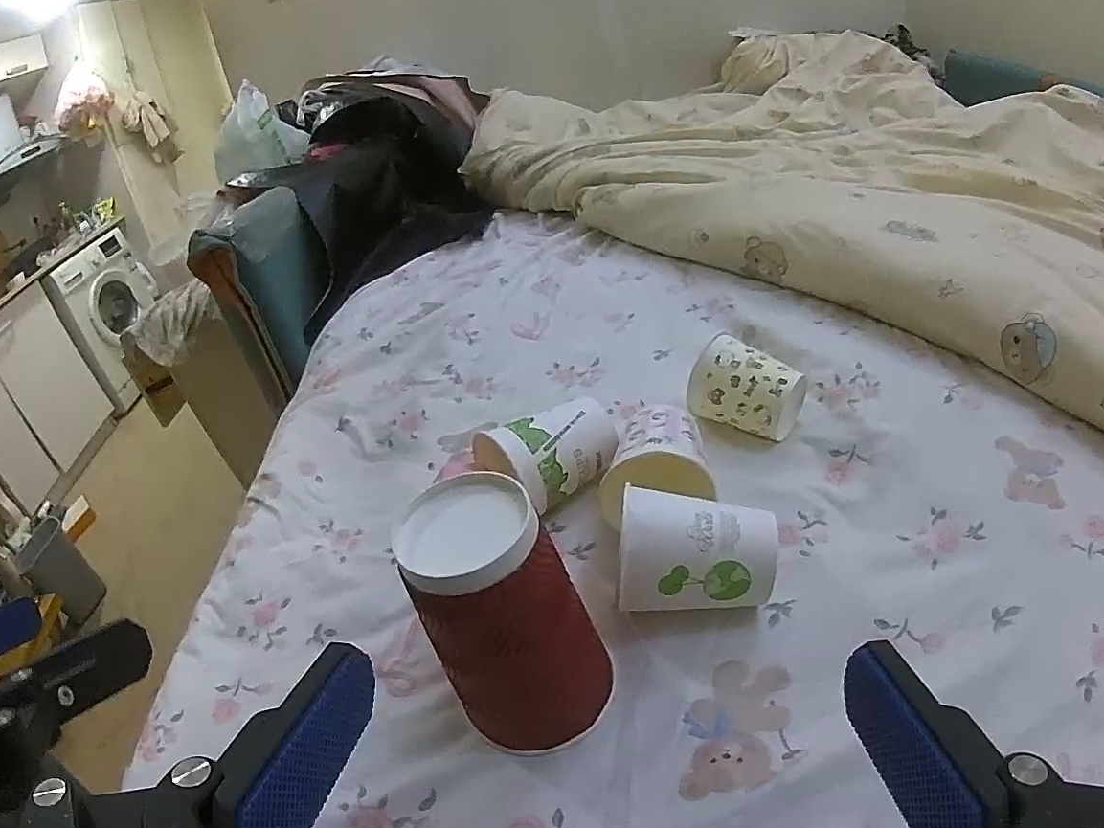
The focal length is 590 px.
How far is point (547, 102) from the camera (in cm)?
113.5
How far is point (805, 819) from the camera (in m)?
0.21
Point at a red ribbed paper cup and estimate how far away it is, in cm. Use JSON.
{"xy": [512, 633], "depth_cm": 22.6}
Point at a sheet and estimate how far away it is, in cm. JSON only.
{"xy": [1039, 235], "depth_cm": 44.1}
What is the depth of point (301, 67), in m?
1.24
